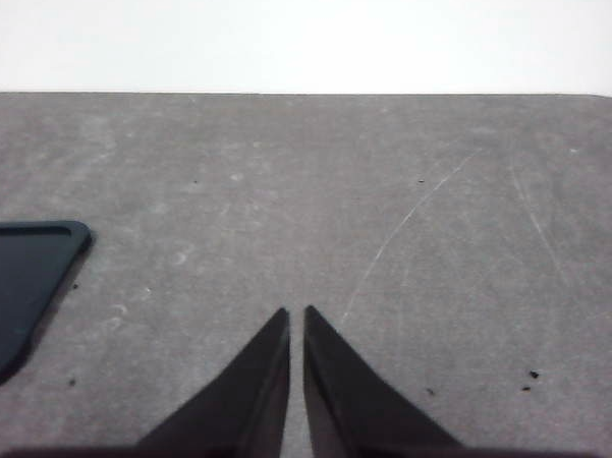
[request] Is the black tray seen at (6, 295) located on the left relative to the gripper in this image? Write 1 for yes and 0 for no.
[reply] 1
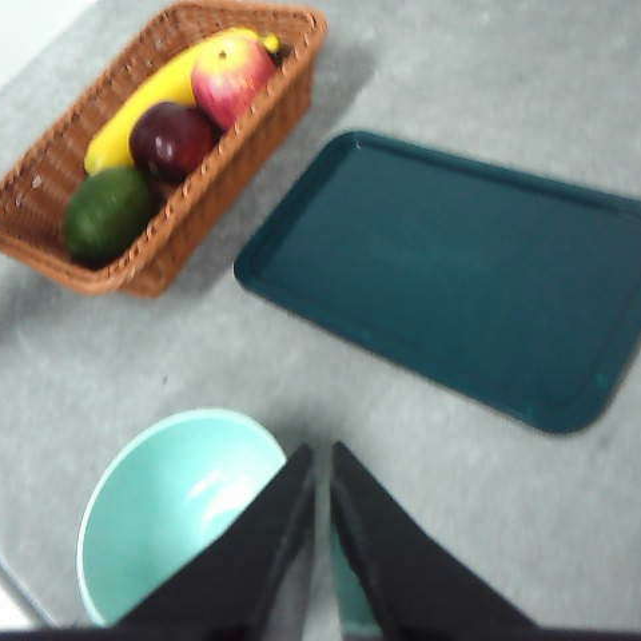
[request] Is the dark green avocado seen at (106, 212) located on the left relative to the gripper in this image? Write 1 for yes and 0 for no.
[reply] 1
